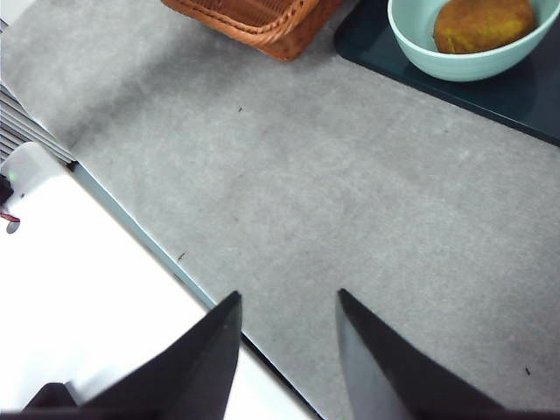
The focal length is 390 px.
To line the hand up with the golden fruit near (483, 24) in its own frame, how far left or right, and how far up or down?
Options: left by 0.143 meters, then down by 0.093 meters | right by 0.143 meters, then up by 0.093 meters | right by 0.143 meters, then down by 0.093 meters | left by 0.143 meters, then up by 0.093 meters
right by 0.143 meters, then up by 0.093 meters
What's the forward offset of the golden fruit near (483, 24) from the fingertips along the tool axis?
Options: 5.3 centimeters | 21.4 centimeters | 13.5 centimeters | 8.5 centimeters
21.4 centimeters
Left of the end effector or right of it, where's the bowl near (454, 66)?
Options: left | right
right
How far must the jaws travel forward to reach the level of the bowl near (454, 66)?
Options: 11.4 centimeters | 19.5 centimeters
19.5 centimeters
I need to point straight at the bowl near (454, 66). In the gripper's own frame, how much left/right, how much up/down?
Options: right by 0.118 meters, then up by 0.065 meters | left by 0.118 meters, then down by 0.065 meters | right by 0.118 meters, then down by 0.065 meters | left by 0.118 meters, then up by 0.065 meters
right by 0.118 meters, then up by 0.065 meters
